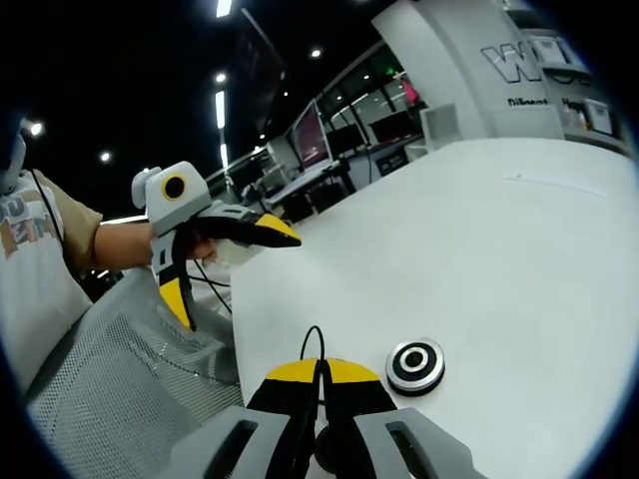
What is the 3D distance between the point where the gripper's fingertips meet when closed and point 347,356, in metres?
0.06

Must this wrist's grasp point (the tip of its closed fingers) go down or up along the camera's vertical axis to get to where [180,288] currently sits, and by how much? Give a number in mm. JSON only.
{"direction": "up", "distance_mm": 34}

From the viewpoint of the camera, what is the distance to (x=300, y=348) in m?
0.20

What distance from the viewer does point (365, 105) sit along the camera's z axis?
303.3cm

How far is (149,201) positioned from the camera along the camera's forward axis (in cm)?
15.8

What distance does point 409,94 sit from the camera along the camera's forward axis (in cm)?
165.3

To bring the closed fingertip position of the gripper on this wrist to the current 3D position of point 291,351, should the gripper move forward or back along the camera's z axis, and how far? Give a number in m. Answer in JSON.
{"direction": "forward", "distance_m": 0.081}

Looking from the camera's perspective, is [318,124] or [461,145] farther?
[461,145]

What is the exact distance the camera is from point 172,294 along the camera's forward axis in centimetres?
13.0

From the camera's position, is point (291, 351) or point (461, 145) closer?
point (291, 351)

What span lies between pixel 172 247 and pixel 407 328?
0.23m

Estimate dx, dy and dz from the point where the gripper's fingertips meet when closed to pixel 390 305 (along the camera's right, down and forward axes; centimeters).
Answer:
(6.5, -0.9, 7.5)

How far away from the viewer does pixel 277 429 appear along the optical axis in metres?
0.04

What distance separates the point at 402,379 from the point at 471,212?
0.912 ft

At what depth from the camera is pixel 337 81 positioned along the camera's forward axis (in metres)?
2.93

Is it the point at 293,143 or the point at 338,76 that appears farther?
the point at 293,143

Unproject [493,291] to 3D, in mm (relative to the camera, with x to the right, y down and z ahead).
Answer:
(157, 35, 144)

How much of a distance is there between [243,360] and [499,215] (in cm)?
39.9

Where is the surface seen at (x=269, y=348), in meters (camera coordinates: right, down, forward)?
(-0.062, 0.111, 0.223)

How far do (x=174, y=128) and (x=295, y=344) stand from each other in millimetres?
3559

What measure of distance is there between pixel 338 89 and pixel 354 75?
520mm

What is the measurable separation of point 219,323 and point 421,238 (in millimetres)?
347

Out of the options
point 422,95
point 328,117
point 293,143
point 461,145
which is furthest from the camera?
point 293,143

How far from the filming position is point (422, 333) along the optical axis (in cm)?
15.4

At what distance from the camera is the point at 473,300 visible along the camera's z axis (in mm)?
151

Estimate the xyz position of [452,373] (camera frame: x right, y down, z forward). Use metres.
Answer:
(0.093, 0.086, 0.111)

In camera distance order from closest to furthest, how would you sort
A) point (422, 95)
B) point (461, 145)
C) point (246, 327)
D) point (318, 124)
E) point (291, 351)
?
1. point (291, 351)
2. point (246, 327)
3. point (318, 124)
4. point (461, 145)
5. point (422, 95)
